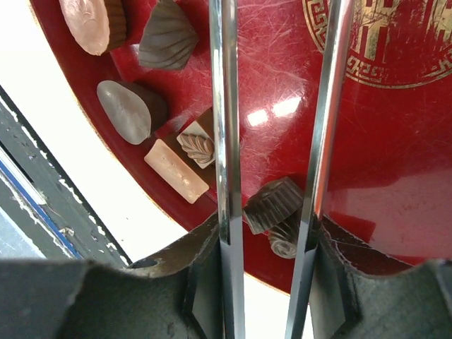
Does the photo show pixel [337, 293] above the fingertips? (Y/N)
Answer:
N.
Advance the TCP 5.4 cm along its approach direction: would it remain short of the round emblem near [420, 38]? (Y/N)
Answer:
N
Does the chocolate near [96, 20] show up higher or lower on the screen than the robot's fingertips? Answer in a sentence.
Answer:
In the picture, the chocolate near [96, 20] appears higher than the robot's fingertips.
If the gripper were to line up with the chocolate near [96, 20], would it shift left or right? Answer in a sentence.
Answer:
In the photo, the chocolate near [96, 20] is found to the left of the gripper.
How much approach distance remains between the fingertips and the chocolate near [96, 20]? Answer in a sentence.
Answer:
Measured along the approach axis, the fingertips are short of the chocolate near [96, 20] by 5.2 cm.
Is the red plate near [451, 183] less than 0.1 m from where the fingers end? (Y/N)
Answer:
Y
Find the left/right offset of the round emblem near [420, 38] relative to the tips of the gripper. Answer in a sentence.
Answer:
For the fingers to line up with the round emblem near [420, 38], the hand should shift 5.4 cm to the right.
